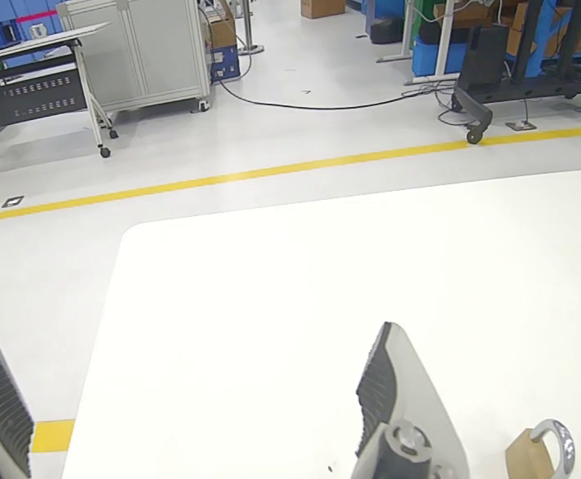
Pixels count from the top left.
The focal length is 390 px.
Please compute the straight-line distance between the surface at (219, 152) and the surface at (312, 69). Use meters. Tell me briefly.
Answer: I get 1.74 m.
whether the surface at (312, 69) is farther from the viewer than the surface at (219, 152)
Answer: Yes
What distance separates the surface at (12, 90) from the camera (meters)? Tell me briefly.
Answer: That's 2.49 m.
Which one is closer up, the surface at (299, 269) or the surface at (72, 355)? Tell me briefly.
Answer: That would be the surface at (299, 269).
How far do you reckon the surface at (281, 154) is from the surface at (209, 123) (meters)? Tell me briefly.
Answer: It's about 0.78 m.
